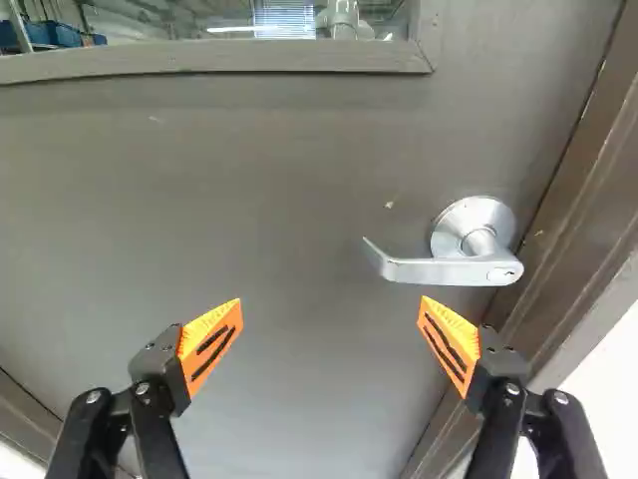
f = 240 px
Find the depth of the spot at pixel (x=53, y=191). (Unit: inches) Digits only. 10.0
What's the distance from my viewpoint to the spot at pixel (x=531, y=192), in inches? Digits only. 9.2
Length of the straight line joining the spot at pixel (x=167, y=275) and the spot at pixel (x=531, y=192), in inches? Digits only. 16.8
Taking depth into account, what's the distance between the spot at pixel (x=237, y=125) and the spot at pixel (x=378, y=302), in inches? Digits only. 10.2
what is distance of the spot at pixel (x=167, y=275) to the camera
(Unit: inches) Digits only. 12.2
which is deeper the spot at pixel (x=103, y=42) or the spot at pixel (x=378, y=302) spot at pixel (x=378, y=302)
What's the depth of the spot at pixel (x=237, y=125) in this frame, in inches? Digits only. 8.5
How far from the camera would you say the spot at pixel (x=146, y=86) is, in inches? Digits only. 8.0
